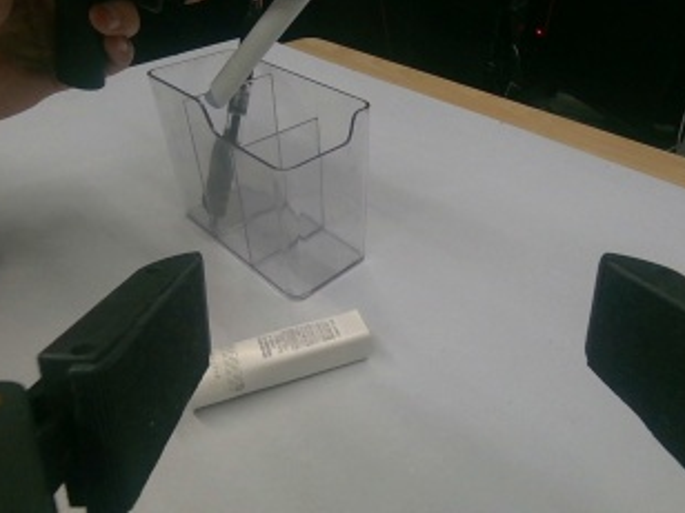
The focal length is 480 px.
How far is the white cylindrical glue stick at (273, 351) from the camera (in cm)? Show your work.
Real span ≈ 2.3 cm
Endpoints: (268, 333), (282, 380)
Span in pixels = √((282 − 268)² + (380 − 333)²) = 49 px
Depth = focal length × real span ÷ span in pixels = 480 × 2.3 ÷ 49 = 22.5 cm
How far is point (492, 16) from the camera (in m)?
1.59
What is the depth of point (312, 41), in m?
0.72
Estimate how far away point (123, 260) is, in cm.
30.5
